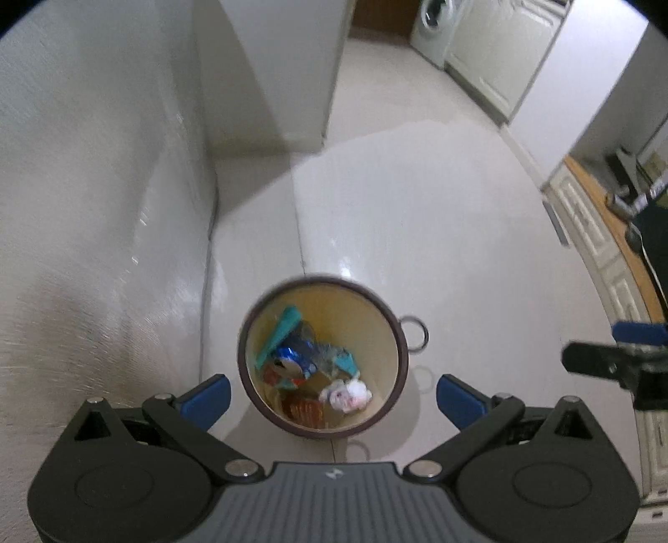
Operator: Could you check which is nearer to the camera, the surface at 159,261 or the surface at 381,82?
Robot: the surface at 159,261
Operator: Please report the distance between the lens and the surface at 453,123. No need to be exact.
Robot: 1312 millimetres
Operator: Compute the depth difference, the surface at 494,76 minus the surface at 218,272. No need to be exact.
Robot: 532 millimetres
Operator: Please tell me whether the surface at 241,360 or the surface at 145,376 is farther from the camera.
Robot: the surface at 241,360
